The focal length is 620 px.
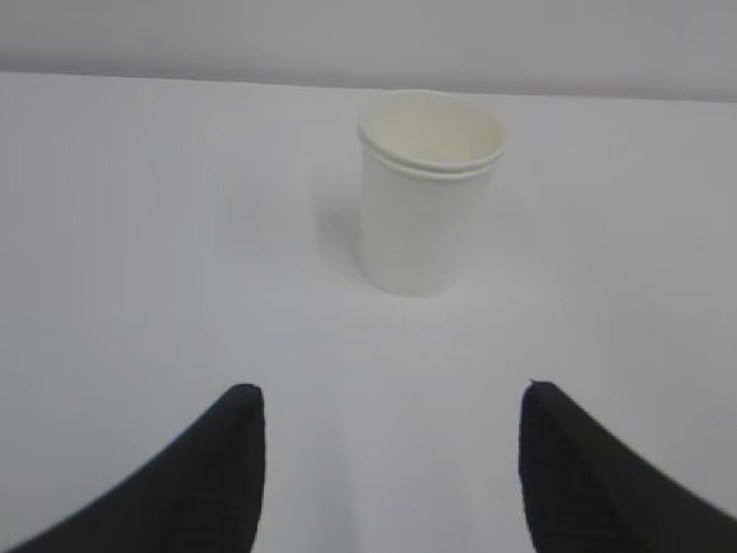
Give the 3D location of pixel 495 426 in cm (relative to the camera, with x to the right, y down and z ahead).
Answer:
(5.5, 6.6, 27.3)

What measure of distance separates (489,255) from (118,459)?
223 mm

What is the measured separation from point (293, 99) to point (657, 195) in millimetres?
281

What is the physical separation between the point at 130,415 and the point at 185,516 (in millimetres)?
192

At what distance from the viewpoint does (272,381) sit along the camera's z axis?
278 millimetres

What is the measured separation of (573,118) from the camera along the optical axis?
52.2cm

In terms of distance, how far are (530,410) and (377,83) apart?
46.9cm

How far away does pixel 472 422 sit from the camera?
27.3 centimetres

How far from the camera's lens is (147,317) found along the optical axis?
0.983 ft

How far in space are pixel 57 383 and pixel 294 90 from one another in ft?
1.04

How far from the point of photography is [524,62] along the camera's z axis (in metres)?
0.54

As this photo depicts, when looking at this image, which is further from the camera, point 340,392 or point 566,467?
point 340,392

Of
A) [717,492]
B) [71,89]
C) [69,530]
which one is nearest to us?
[69,530]

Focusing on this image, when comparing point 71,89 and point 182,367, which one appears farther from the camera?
point 71,89

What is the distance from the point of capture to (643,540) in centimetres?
7.3

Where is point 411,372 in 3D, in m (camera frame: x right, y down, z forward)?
(0.020, 0.045, 0.291)

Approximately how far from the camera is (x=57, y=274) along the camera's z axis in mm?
315

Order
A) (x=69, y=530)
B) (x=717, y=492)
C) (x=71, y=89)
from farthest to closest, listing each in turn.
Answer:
(x=71, y=89) → (x=717, y=492) → (x=69, y=530)

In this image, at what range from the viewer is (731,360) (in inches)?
12.57

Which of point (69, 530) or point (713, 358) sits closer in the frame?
point (69, 530)

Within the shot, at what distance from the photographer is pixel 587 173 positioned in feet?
1.49

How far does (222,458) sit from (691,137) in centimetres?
53.1

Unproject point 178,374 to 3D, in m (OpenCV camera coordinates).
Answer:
(-0.083, 0.043, 0.276)
